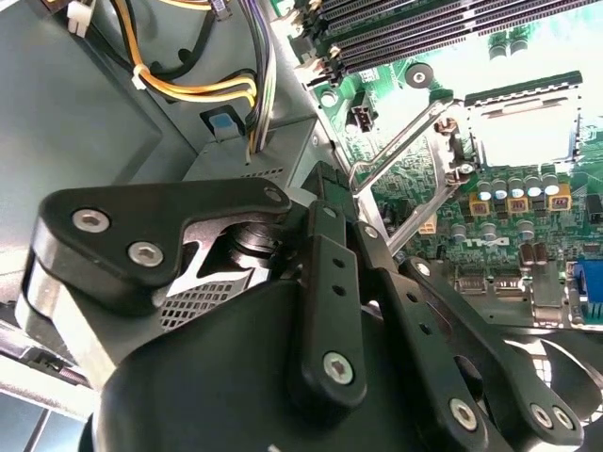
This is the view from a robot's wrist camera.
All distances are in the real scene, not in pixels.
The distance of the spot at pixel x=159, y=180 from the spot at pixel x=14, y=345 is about 0.12 metres.
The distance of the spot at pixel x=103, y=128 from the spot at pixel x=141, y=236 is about 0.15 metres.
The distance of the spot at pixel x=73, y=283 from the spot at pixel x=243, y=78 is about 0.11 metres.
